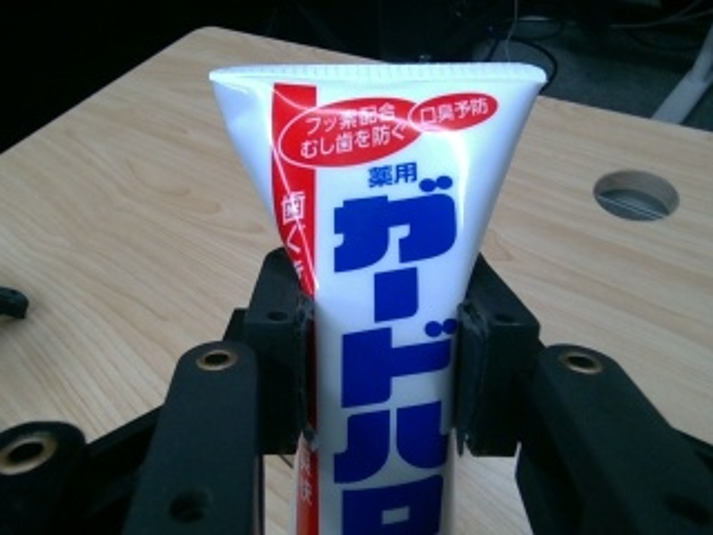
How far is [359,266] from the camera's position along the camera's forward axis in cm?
8.2

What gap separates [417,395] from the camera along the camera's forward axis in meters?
0.09

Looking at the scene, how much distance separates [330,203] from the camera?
0.259 ft

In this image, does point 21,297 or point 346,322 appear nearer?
point 346,322

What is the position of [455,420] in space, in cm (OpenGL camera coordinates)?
(1.8, -2.8, -9.0)

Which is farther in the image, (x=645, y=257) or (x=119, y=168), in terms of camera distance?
(x=119, y=168)

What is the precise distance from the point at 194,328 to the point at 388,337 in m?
0.25

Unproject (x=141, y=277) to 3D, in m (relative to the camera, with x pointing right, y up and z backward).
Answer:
(-0.156, -0.007, -0.344)

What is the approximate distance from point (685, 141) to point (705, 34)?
154.9 cm

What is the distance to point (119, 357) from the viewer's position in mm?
303

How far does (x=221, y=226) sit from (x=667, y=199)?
1.022ft

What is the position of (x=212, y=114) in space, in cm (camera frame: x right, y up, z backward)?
(-14.2, 15.1, -47.1)

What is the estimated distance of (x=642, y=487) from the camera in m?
0.05

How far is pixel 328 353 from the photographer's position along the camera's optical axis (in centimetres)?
8.5

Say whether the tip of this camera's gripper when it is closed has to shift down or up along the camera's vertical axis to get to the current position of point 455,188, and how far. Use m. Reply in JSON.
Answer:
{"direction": "up", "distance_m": 0.019}

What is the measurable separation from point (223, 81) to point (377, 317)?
0.05 meters

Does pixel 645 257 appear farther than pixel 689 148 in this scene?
No

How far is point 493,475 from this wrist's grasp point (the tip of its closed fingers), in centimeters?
16.0

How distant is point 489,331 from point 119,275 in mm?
337

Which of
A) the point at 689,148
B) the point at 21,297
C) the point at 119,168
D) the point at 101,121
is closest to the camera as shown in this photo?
the point at 21,297

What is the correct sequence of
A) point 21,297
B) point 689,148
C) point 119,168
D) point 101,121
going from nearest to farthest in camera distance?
point 21,297, point 689,148, point 119,168, point 101,121

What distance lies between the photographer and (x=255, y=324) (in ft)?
0.24

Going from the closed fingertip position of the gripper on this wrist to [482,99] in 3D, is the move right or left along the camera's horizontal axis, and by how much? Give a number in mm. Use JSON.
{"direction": "right", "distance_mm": 17}

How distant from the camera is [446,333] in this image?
0.281ft

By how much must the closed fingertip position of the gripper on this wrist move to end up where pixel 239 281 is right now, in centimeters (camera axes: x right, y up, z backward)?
(-8.3, -0.3, -21.5)

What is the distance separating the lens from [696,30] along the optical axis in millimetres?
1527
